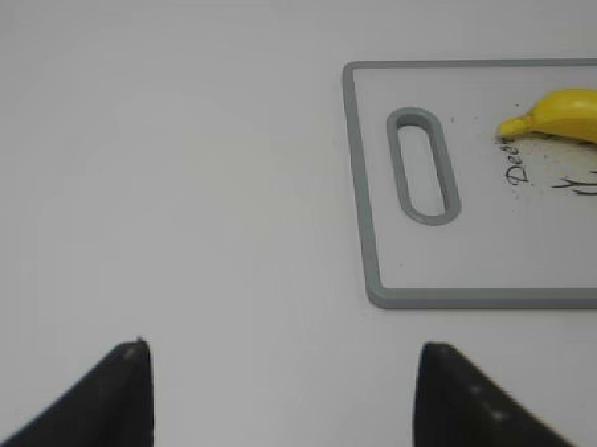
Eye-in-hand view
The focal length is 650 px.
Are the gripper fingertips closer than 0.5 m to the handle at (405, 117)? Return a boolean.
true

